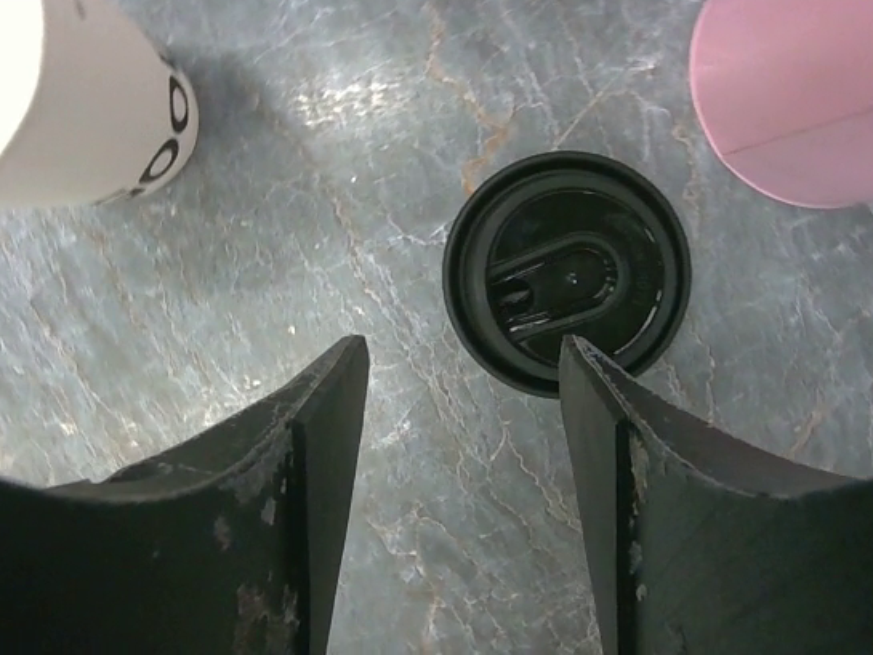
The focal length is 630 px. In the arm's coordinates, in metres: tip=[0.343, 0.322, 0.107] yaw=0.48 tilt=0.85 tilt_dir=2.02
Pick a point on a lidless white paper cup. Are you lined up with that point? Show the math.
Lidless white paper cup: pixel (80, 117)
Spot straight below the gripper: (456, 327)
Offset right in the image ≈ -0.092 m
Offset up in the image ≈ 0.058 m
Image right, in the arm's axes = (cos(yaw), sin(yaw)) = (cos(0.48), sin(0.48)) = (0.887, 0.462)
Image up, in the arm's axes = (-sin(yaw), cos(yaw)) = (-0.462, 0.887)
Move = offset right × image right + offset up × image up = -0.092 × (0.887, 0.462) + 0.058 × (-0.462, 0.887) = (-0.108, 0.009) m
Target = tip + move = (0.343, 0.322) + (-0.108, 0.009) = (0.235, 0.331) m
Distance to move = √((-0.108)² + 0.009²) = 0.108 m
Lined up (within 0.02 m)? 0.108 ≥ 0.02, so no
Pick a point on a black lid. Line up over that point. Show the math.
Black lid: pixel (567, 245)
Spot straight below the gripper: (456, 327)
Offset right in the image ≈ 0.038 m
Offset up in the image ≈ 0.028 m
Image right, in the arm's axes = (cos(yaw), sin(yaw)) = (cos(0.48), sin(0.48)) = (0.887, 0.462)
Image up, in the arm's axes = (-sin(yaw), cos(yaw)) = (-0.462, 0.887)
Move = offset right × image right + offset up × image up = 0.038 × (0.887, 0.462) + 0.028 × (-0.462, 0.887) = (0.021, 0.042) m
Target = tip + move = (0.343, 0.322) + (0.021, 0.042) = (0.364, 0.364) m
Distance to move = √(0.021² + 0.042²) = 0.047 m
Lined up to begin with (within 0.02 m)? 0.047 ≥ 0.02, so no
